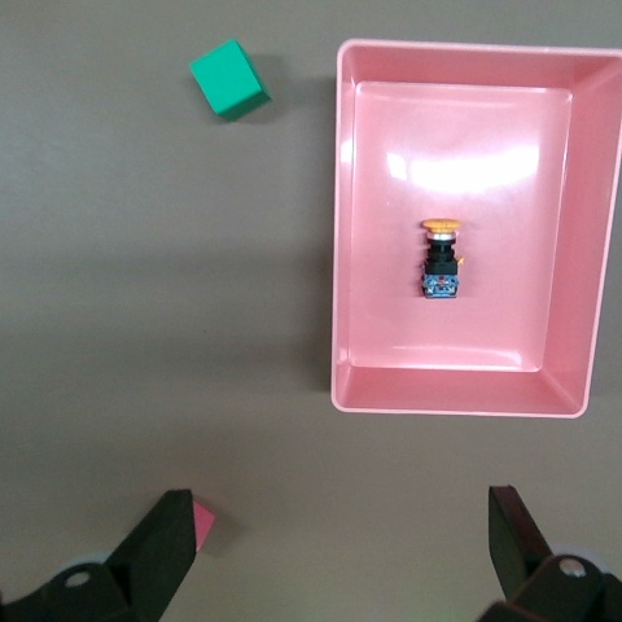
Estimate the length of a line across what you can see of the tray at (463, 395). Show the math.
Actual size ≈ 32.2 cm
Opposite edges: (469, 414), (485, 46)
Size in pixels = √((485 − 469)² + (414 − 46)²) = 368 px
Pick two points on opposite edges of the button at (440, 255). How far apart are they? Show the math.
Actual size ≈ 7.9 cm
Opposite edges: (440, 219), (440, 297)
Size in pixels = 297 − 219 = 78 px
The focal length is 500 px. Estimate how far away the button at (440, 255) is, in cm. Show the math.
Depth = focal length × actual size / size in pixels = 500 × 7.9 / 78 = 50.6 cm
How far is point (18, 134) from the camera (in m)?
0.51
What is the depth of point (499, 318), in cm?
55.0
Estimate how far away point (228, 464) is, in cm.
59.2
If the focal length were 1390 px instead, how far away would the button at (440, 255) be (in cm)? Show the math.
Depth = focal length × actual size / size in pixels = 1390 × 7.9 / 78 = 140.8 cm
